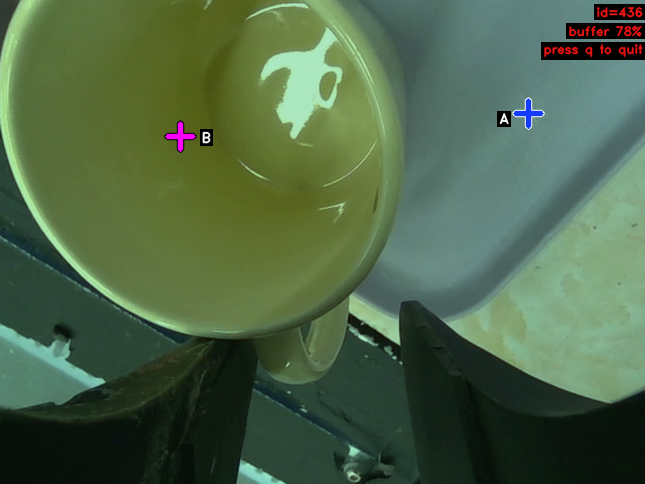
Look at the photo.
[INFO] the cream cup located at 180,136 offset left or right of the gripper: 4.9 cm left
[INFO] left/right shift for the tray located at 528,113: 7.0 cm right
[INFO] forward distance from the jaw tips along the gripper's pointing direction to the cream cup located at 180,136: 4.2 cm
